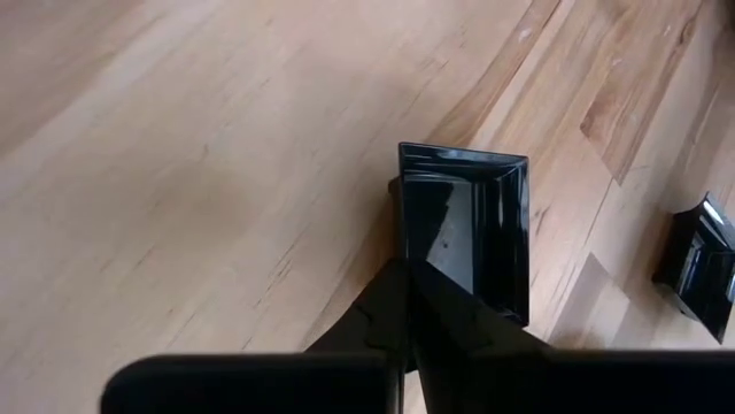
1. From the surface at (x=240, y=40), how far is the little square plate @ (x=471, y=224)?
9.8 centimeters
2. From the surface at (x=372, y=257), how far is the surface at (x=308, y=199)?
2.9 centimeters
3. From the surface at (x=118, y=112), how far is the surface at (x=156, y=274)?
4.1 centimeters
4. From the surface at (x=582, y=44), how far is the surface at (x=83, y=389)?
22.3 centimeters
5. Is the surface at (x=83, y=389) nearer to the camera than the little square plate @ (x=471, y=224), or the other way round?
The surface at (x=83, y=389)
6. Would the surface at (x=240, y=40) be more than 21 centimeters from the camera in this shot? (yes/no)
No
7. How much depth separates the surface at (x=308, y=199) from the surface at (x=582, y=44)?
6.1 centimeters
